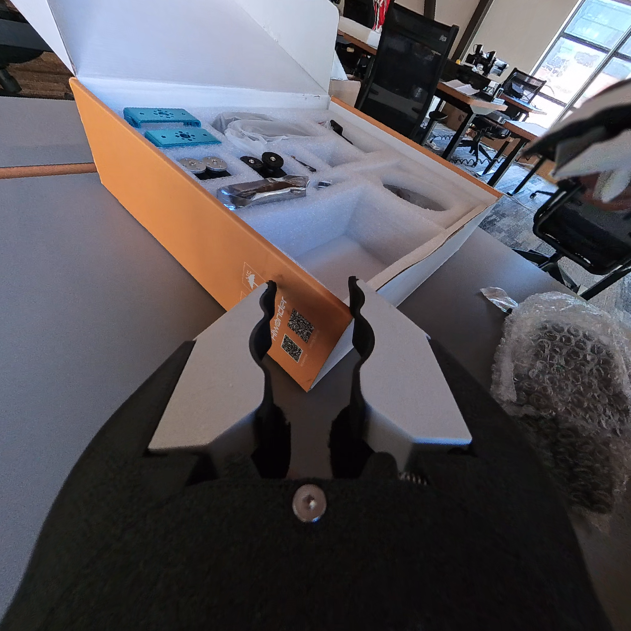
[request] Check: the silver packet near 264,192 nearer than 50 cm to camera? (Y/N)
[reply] Y
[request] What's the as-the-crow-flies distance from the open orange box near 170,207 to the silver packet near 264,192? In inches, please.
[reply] 2.6 in
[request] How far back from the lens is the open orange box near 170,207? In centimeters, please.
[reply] 19.6 cm
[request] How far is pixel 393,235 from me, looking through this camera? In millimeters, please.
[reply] 288 mm
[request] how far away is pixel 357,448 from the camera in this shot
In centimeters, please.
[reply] 18.4 cm
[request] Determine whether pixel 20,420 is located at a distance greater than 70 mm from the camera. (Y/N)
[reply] Y
